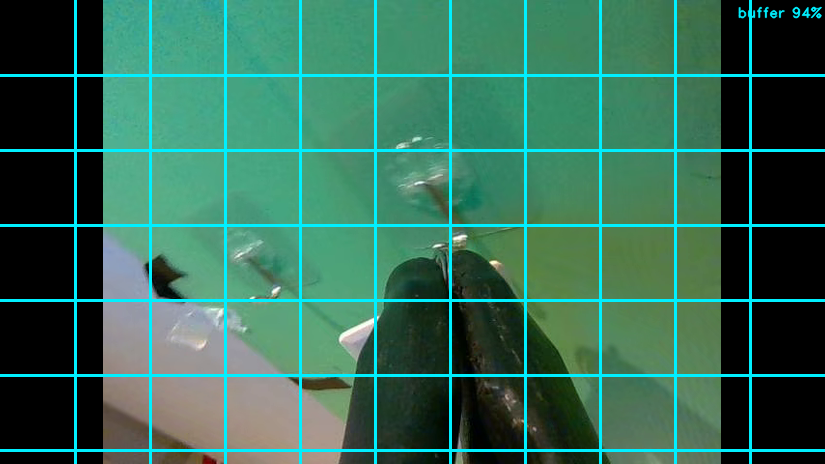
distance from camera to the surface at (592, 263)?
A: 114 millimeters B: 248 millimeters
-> A
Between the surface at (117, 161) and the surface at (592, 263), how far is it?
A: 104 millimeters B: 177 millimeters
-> B
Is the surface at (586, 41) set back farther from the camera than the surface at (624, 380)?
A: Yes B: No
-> B
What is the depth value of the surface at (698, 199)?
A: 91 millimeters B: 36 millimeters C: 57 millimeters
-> A
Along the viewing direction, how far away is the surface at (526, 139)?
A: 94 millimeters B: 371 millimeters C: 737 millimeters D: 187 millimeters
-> A
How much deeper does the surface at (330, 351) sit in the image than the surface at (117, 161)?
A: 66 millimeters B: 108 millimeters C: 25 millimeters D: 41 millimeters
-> A
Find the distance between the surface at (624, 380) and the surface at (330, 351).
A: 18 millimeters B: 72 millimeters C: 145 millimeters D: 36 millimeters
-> C
